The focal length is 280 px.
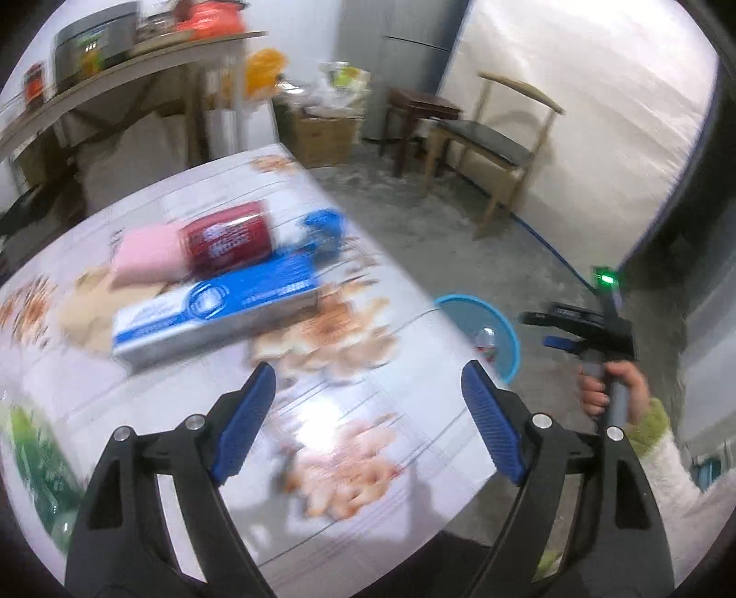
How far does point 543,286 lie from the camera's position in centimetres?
107.8

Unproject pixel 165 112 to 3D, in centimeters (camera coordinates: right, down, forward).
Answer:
(-93.7, -83.1, 84.5)

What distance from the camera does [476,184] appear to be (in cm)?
149.2

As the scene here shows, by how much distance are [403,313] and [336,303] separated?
66 mm

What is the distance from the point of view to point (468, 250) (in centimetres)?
113.1

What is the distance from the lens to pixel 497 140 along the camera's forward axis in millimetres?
1004

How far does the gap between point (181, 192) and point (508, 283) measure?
1108 millimetres

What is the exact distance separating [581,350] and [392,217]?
992 mm

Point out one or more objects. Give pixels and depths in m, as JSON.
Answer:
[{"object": "small blue packet", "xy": [324, 226], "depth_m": 0.272}, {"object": "pink soft pack", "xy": [143, 253], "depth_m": 0.234}, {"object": "white floral-print table", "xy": [414, 414], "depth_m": 0.213}, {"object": "long blue-and-white carton", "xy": [216, 308], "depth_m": 0.208}]

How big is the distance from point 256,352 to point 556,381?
3.154ft

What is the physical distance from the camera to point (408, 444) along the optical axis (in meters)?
0.20

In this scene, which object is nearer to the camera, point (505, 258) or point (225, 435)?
point (225, 435)

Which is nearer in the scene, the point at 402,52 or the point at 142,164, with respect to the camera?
the point at 142,164

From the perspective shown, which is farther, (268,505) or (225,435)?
(268,505)

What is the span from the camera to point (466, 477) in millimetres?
182

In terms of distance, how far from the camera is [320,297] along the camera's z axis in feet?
0.90

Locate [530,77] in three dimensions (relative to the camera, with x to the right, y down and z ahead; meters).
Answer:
(0.831, -1.104, 0.948)

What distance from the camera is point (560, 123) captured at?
950 millimetres
